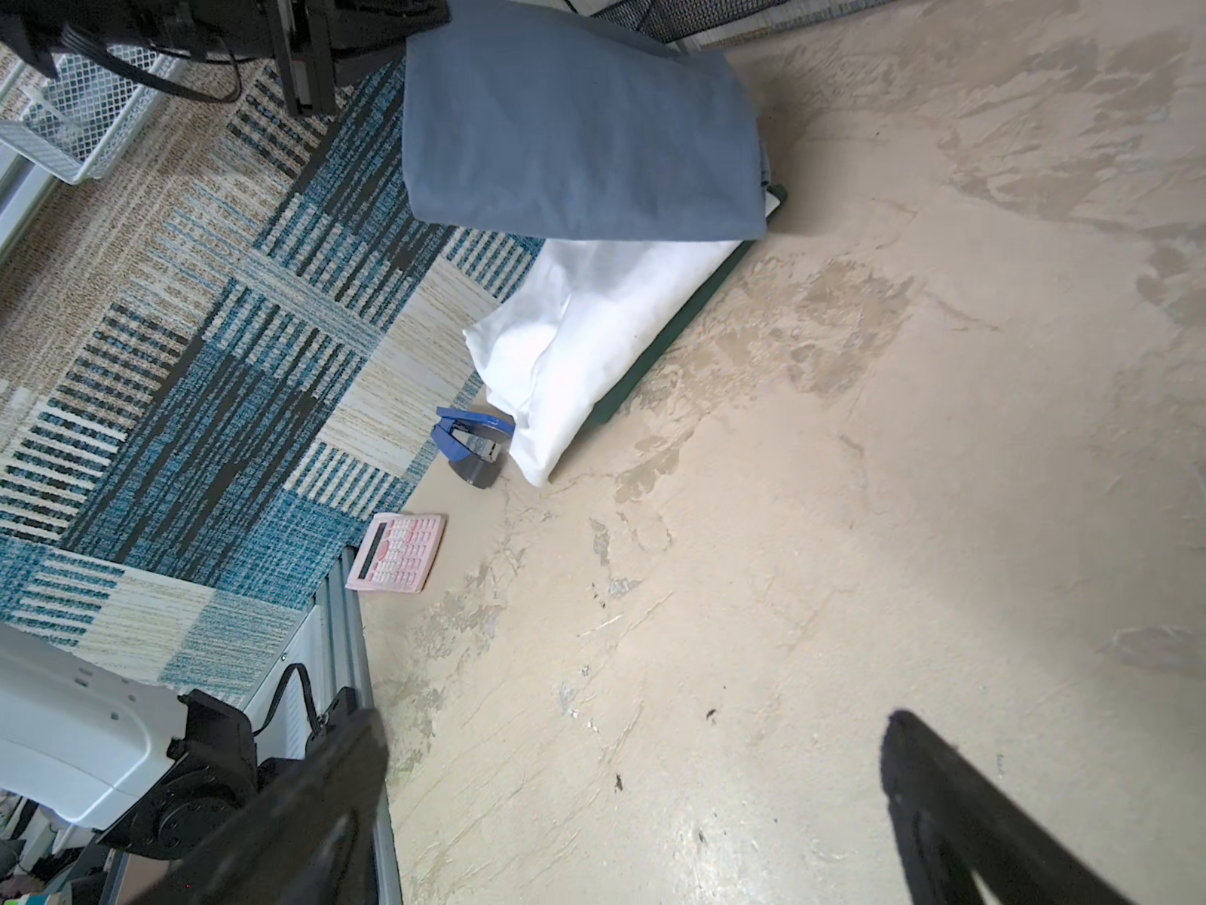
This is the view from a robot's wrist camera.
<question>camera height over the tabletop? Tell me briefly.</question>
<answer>The camera is 0.239 m above the tabletop.</answer>
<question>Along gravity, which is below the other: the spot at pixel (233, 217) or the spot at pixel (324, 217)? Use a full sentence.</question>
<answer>Of the spot at pixel (233, 217) and the spot at pixel (324, 217), the spot at pixel (324, 217) is lower.</answer>
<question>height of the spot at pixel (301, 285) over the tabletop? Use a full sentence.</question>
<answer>Relative to the tabletop, the height of the spot at pixel (301, 285) is 0.190 m.</answer>
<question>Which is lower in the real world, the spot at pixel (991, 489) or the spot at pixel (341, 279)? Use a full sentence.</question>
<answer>Of the spot at pixel (991, 489) and the spot at pixel (341, 279), the spot at pixel (991, 489) is lower.</answer>
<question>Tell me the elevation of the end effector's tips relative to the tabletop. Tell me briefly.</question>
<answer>The tool tip's height over the tabletop is 0.157 m.</answer>
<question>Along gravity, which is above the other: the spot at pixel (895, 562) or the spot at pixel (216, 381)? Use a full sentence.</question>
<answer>Of the spot at pixel (895, 562) and the spot at pixel (216, 381), the spot at pixel (216, 381) is higher.</answer>
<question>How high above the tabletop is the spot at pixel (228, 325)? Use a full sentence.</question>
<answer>Relative to the tabletop, the height of the spot at pixel (228, 325) is 0.224 m.</answer>
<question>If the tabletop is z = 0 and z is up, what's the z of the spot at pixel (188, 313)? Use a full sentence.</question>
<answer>Measured up from the tabletop, the spot at pixel (188, 313) is at 0.255 m.</answer>
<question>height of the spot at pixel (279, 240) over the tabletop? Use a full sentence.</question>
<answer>Measured up from the tabletop, the spot at pixel (279, 240) is at 0.226 m.</answer>
